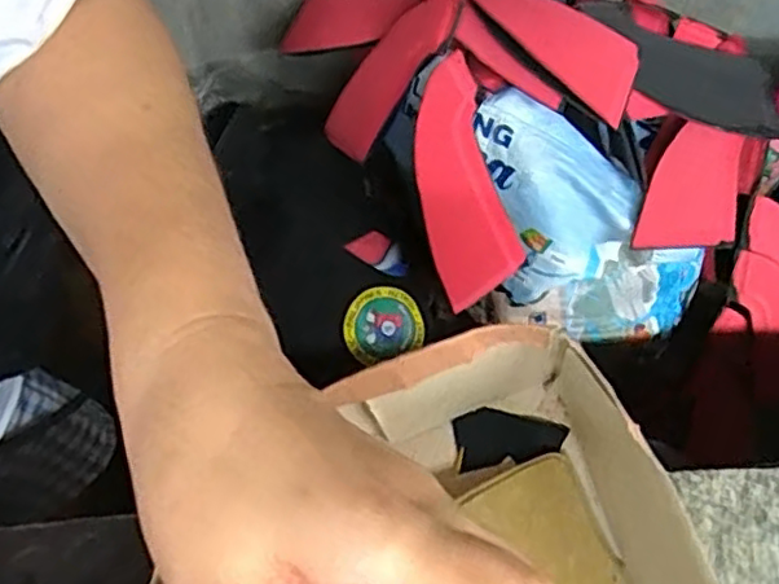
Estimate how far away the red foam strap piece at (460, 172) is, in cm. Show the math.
Opposite edges: (429, 76), (493, 290)
Actual size ≈ 17.1 cm
Apparent size = √((493 − 429)² + (290 − 76)²) = 223 px
Focal length ≈ 740 px
Depth = focal length × actual size ÷ apparent size = 740 × 17.1 ÷ 223 = 56.7 cm
